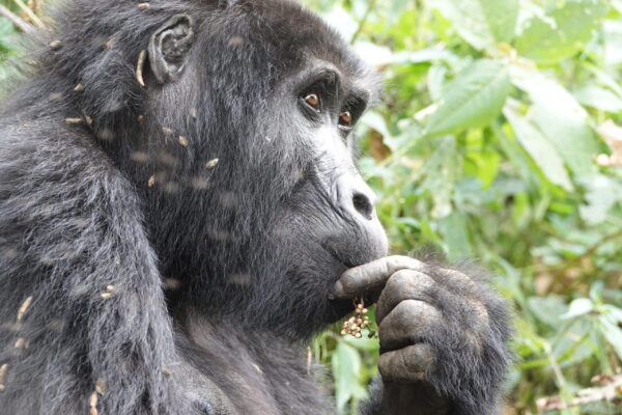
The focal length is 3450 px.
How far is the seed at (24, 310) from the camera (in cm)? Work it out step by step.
Edges: (30, 295), (17, 321)
True size ~ 2.6 cm
Size in pixels = sqrt((30 - 17)**2 + (321 - 295)**2) = 29 px
Depth = focal length * true size / size in pixels = 3450 * 2.6 / 29 = 309.3 cm
